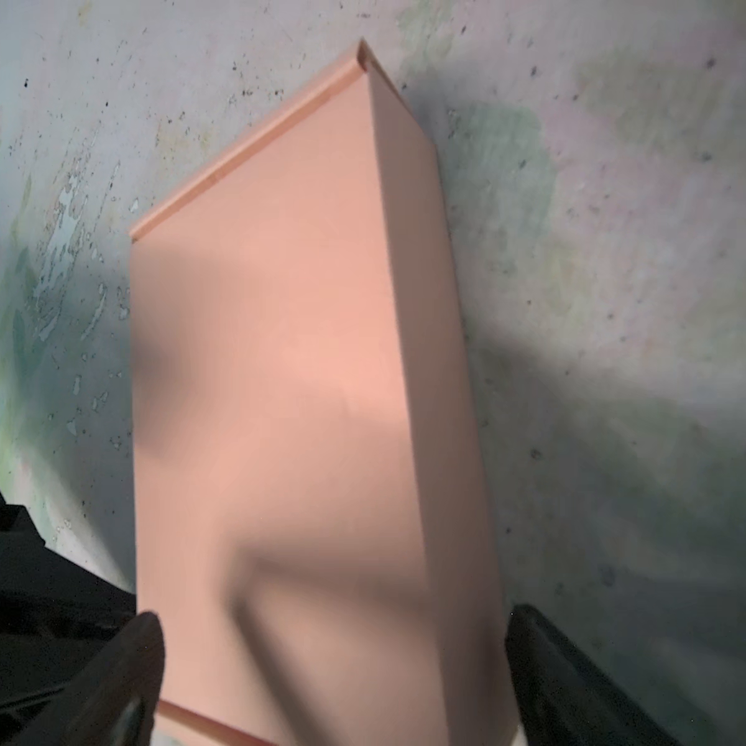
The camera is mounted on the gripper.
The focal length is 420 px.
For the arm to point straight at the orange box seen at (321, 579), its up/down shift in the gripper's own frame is 1cm up.
